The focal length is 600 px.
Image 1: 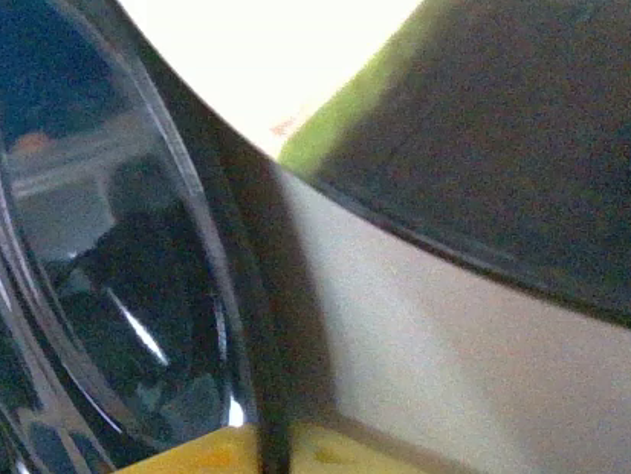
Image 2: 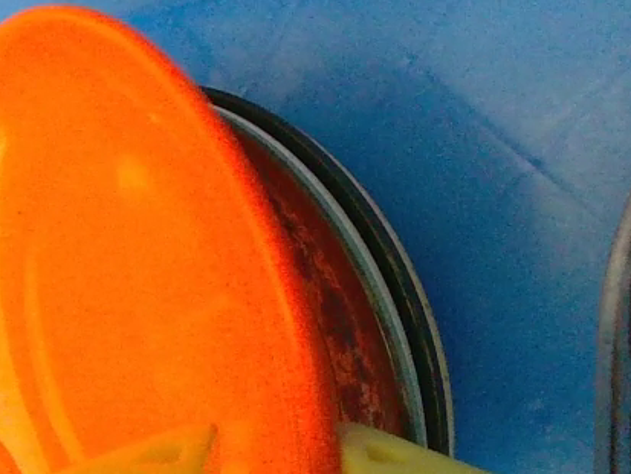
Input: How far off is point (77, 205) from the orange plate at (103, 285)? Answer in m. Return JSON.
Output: {"answer_m": 0.020}
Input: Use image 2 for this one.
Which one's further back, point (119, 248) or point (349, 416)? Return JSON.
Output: {"answer": "point (119, 248)"}
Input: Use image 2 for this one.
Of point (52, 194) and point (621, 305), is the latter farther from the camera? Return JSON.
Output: {"answer": false}
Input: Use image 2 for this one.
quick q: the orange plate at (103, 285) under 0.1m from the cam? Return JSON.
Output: {"answer": false}
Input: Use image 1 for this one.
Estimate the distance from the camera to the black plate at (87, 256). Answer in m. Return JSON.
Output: {"answer_m": 0.116}
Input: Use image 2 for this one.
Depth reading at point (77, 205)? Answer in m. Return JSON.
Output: {"answer_m": 0.138}
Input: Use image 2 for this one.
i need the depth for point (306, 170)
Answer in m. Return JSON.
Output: {"answer_m": 0.111}
